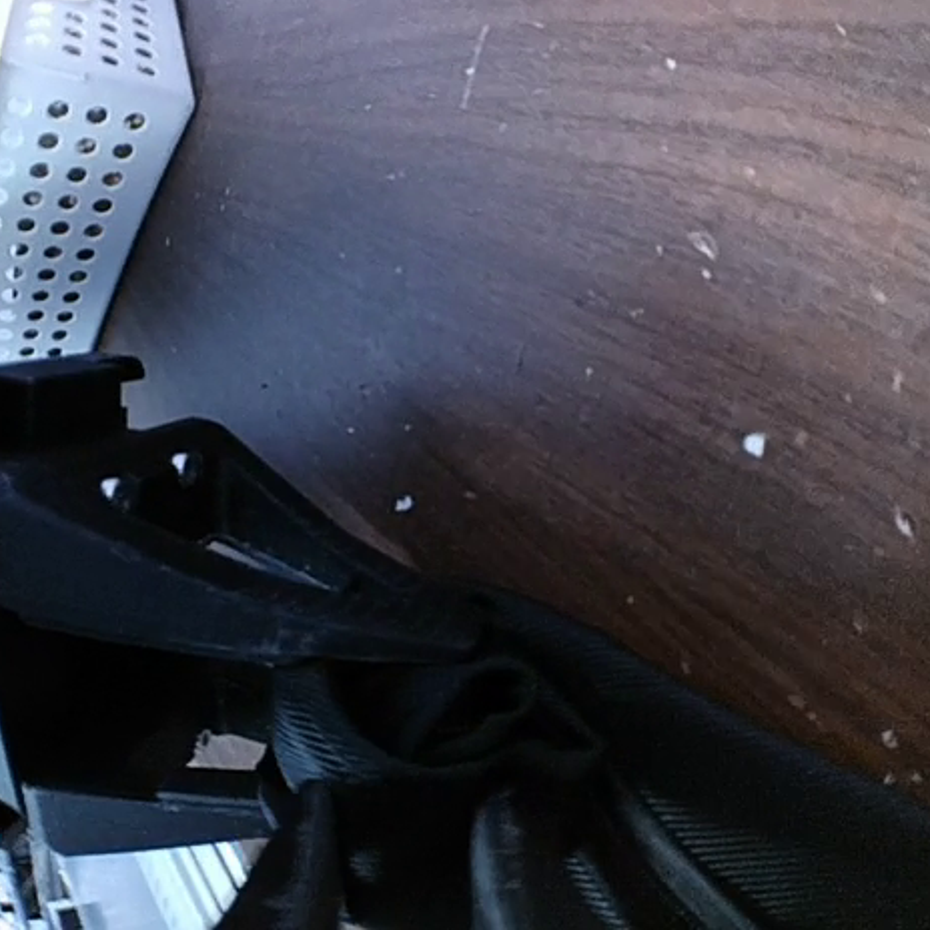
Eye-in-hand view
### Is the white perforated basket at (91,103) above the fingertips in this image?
yes

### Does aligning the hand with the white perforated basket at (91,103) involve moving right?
no

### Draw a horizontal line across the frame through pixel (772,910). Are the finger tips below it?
no

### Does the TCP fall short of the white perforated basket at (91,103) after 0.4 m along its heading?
no

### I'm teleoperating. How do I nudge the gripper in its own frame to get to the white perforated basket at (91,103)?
left 0.115 m, up 0.117 m, forward 0.183 m

